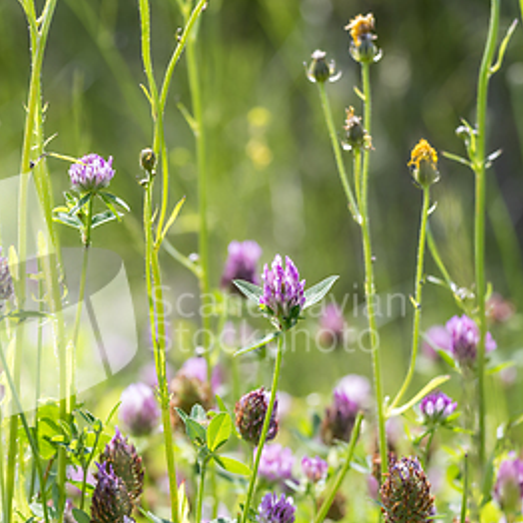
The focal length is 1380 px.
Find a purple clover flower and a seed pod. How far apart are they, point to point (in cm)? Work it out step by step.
Purple clover flower: at (282, 292), depth: about 45.7 cm
Seed pod: at (406, 498), depth: about 48.0 cm
Gap across the image: about 8.5 cm
Depth gap = 48.0 - 45.7 = 2.3 cm
Total distance = sqrt(gap across the image^2 + depth gap^2) = sqrt(8.5^2 + 2.3^2) = 8.8 cm
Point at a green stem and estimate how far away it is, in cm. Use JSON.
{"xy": [374, 340], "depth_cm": 49.9}
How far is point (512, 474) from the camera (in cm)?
58.0
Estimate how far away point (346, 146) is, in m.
0.502
